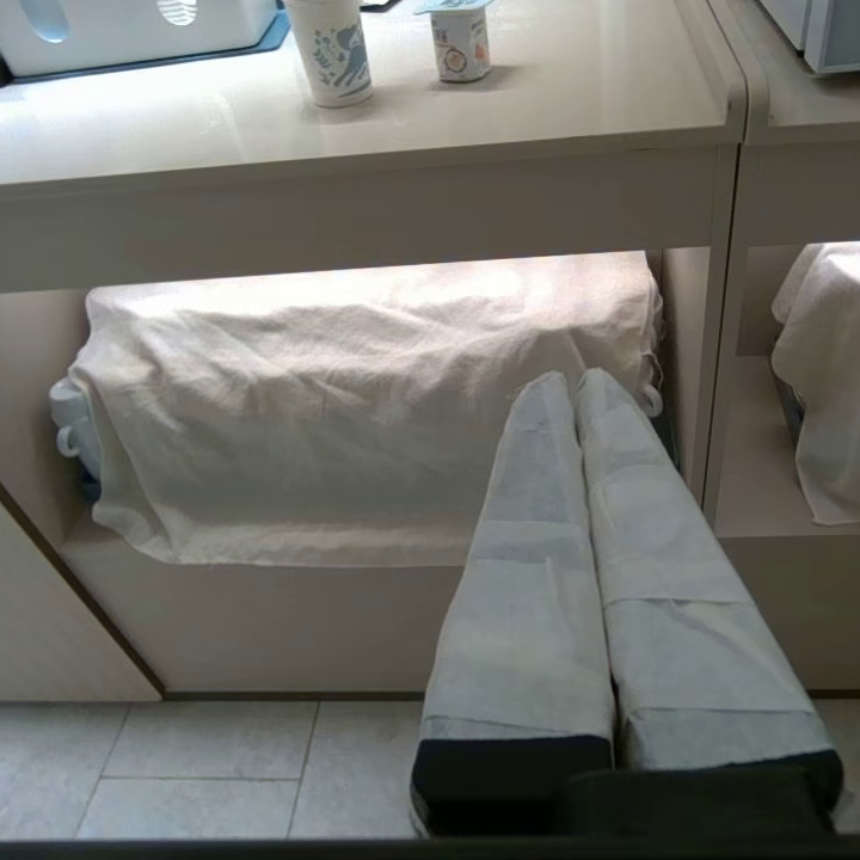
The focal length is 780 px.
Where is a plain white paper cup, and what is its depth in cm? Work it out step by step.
Pixel: (338, 51)
Edges: (301, 55), (366, 46)
Size in pixels = √((366 − 301)² + (55 − 46)²) = 66 px
Actual size ≈ 5.5 cm
Distance = focal length × actual size / size in pixels = 780 × 5.5 / 66 = 65.0 cm
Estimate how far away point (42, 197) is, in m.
0.64
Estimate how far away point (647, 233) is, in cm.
64.6
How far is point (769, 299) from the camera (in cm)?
102.9
